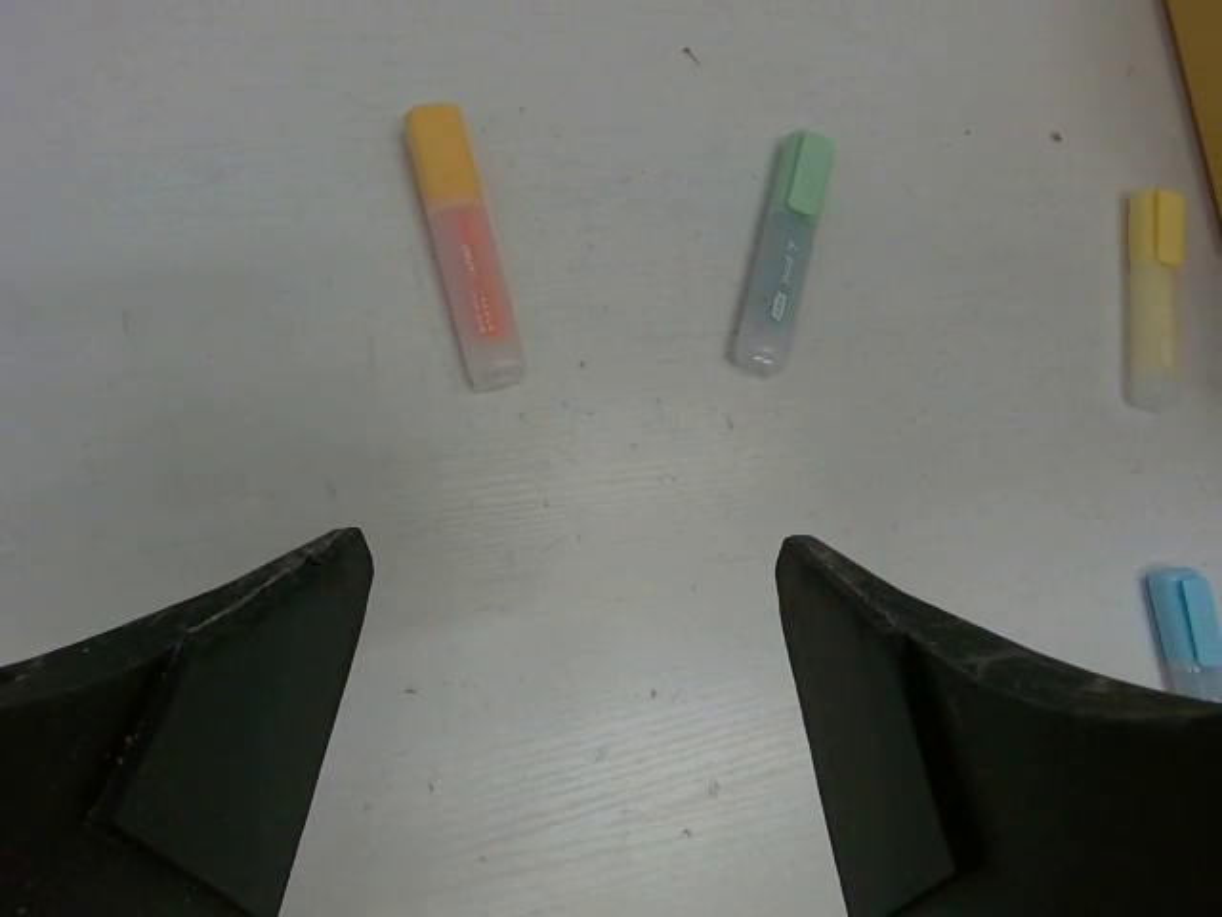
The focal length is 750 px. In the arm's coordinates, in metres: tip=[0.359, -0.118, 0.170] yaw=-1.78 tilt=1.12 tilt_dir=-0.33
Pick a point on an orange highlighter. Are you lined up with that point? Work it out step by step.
Orange highlighter: at (440, 144)
Going straight down, the gripper lands at: (490, 591)
Offset right in the picture ≈ -0.029 m
Offset up in the picture ≈ 0.175 m
Picture right, in the arm's axes = (cos(yaw), sin(yaw)) = (cos(-1.78), sin(-1.78)) = (-0.208, -0.978)
Picture up, in the arm's axes = (-sin(yaw), cos(yaw)) = (0.978, -0.208)
Move = offset right × picture right + offset up × picture up = -0.029 × (-0.208, -0.978) + 0.175 × (0.978, -0.208) = (0.177, -0.008) m
Goal = tip + move = (0.359, -0.118) + (0.177, -0.008) = (0.536, -0.126) m
Distance to move = √(0.177² + (-0.008)²) = 0.177 m
Lined up (within 0.02 m)? 0.177 ≥ 0.02, so no
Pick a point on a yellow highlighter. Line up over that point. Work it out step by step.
Yellow highlighter: at (1156, 211)
Going straight down, the gripper lands at: (490, 591)
Offset right in the picture ≈ 0.331 m
Offset up in the picture ≈ 0.197 m
Picture right, in the arm's axes = (cos(yaw), sin(yaw)) = (cos(-1.78), sin(-1.78)) = (-0.208, -0.978)
Picture up, in the arm's axes = (-sin(yaw), cos(yaw)) = (0.978, -0.208)
Move = offset right × picture right + offset up × picture up = 0.331 × (-0.208, -0.978) + 0.197 × (0.978, -0.208) = (0.124, -0.365) m
Goal = tip + move = (0.359, -0.118) + (0.124, -0.365) = (0.483, -0.483) m
Distance to move = √(0.124² + (-0.365)²) = 0.385 m
Lined up before the move (within 0.02 m)? 0.385 ≥ 0.02, so no
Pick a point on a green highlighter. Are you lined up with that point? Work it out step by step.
Green highlighter: at (804, 163)
Going straight down, the gripper lands at: (490, 591)
Offset right in the picture ≈ 0.131 m
Offset up in the picture ≈ 0.191 m
Picture right, in the arm's axes = (cos(yaw), sin(yaw)) = (cos(-1.78), sin(-1.78)) = (-0.208, -0.978)
Picture up, in the arm's axes = (-sin(yaw), cos(yaw)) = (0.978, -0.208)
Move = offset right × picture right + offset up × picture up = 0.131 × (-0.208, -0.978) + 0.191 × (0.978, -0.208) = (0.160, -0.168) m
Goal = tip + move = (0.359, -0.118) + (0.160, -0.168) = (0.519, -0.286) m
Distance to move = √(0.160² + (-0.168)²) = 0.232 m
Lined up (within 0.02 m)? 0.232 ≥ 0.02, so no
